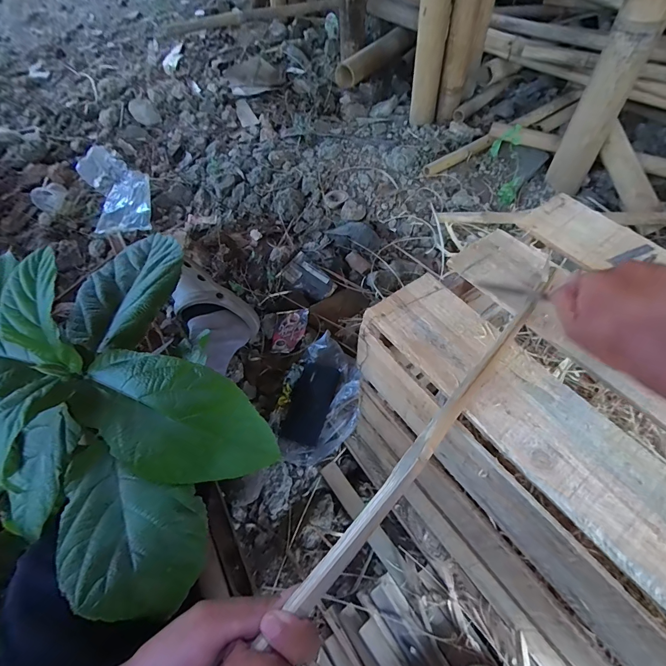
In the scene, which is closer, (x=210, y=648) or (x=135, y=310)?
(x=210, y=648)

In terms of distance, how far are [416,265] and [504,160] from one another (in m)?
0.474

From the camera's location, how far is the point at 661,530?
268mm

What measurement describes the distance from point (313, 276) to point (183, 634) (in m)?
0.769

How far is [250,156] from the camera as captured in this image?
3.729 feet

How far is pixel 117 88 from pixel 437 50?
114.0 cm

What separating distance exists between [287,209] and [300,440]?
0.651 m

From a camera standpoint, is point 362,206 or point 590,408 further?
point 362,206

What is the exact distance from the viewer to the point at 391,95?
1306mm

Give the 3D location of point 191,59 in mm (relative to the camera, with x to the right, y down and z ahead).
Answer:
(-569, -1097, 1465)

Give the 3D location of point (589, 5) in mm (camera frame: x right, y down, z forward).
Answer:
(942, -1202, 1339)

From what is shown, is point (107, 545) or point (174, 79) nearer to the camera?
point (107, 545)

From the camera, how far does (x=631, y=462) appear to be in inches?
11.66

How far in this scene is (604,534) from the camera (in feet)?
0.883

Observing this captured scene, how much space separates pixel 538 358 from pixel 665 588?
0.525 metres

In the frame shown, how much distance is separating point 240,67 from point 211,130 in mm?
425

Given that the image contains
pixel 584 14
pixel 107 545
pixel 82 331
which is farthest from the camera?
pixel 584 14

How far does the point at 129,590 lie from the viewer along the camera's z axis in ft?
1.167

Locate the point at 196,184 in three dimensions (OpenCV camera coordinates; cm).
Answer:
(-40.4, -43.9, 107.8)

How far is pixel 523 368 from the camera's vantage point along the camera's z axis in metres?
0.347

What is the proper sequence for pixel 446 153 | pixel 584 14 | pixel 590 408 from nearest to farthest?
1. pixel 590 408
2. pixel 446 153
3. pixel 584 14

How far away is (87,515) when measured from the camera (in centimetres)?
35.6

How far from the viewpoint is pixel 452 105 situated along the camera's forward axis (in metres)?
1.170
